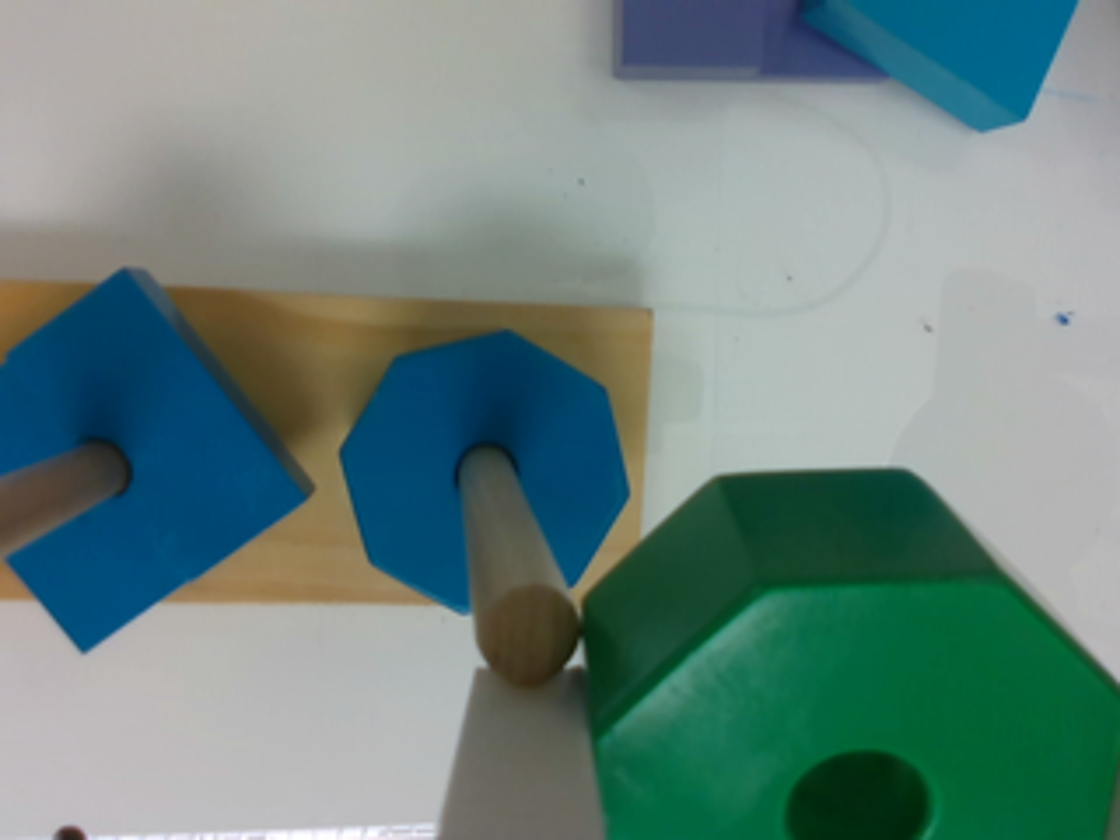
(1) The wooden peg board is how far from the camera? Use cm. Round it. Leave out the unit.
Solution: 29
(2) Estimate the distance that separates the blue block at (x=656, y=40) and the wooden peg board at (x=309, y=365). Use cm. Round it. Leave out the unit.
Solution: 13
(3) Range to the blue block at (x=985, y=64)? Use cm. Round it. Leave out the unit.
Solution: 29
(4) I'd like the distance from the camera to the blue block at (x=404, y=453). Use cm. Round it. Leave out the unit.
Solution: 27
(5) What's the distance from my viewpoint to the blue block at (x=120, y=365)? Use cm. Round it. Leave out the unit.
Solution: 25
